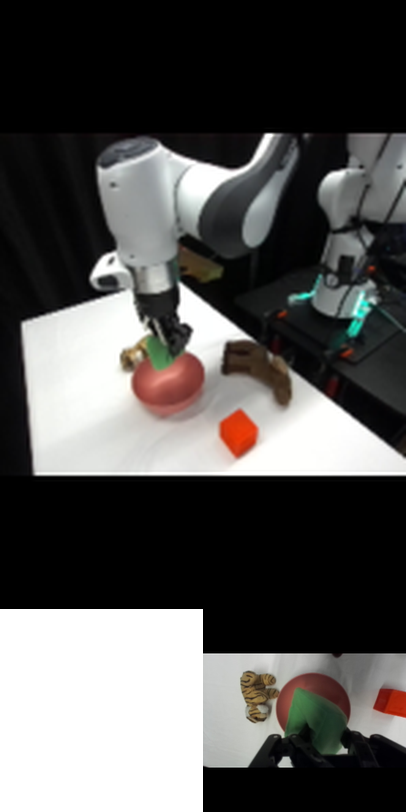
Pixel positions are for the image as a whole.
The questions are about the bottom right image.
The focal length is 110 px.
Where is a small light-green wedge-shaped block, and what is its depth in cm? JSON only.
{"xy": [316, 722], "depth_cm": 12.9}
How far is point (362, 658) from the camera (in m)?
0.28
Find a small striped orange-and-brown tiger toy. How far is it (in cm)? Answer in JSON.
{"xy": [257, 695], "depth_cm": 26.7}
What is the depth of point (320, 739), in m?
0.13
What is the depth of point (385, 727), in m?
0.31
